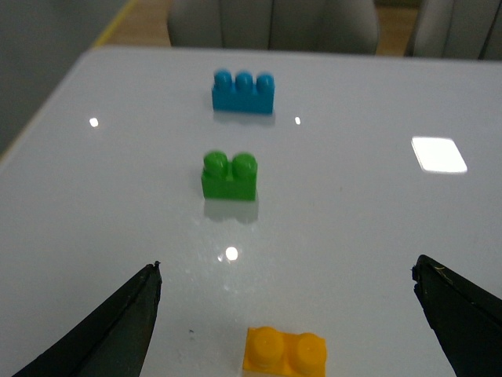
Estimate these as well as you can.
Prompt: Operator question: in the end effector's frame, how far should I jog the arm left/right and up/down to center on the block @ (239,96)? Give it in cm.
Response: 2.6 centimetres to the left, then 4.3 centimetres down

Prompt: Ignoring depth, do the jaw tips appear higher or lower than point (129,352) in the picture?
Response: higher

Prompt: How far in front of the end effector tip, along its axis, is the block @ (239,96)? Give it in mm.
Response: 414 millimetres

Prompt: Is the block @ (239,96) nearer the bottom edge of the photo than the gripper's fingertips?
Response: no

